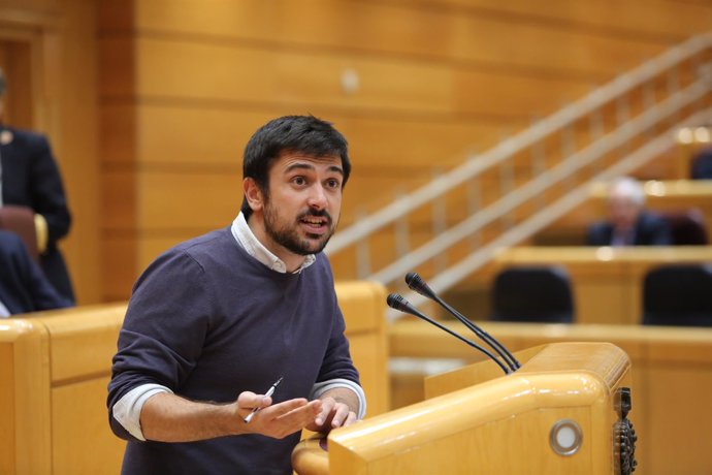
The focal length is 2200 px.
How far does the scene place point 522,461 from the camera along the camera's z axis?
311 centimetres

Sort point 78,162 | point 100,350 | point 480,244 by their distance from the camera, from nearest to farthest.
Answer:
point 100,350 → point 78,162 → point 480,244

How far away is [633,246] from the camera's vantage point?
1170cm

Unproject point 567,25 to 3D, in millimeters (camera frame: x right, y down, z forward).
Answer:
(1542, -1549, 16047)

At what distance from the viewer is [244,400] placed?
3125 mm

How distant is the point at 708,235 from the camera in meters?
12.9

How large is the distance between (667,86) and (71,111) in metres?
7.40

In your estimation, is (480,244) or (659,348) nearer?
(659,348)

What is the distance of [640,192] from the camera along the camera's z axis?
39.8 ft

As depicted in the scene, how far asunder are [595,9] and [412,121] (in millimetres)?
3063

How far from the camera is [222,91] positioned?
472 inches

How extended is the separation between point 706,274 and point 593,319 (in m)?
1.38

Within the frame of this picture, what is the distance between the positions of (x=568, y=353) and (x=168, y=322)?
694 mm

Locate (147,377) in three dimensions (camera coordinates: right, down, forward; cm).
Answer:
(-33, 22, 345)

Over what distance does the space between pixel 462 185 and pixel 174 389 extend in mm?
11007

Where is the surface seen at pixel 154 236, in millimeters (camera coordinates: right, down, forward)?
(-1058, -3, 11516)

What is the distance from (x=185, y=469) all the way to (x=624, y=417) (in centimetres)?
74

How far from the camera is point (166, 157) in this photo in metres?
11.5

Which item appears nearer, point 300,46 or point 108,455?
point 108,455

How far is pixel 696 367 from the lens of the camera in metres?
8.52

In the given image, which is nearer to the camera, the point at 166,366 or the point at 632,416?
the point at 166,366

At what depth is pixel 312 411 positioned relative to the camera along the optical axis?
3111mm

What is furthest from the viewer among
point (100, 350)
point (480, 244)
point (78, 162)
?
point (480, 244)
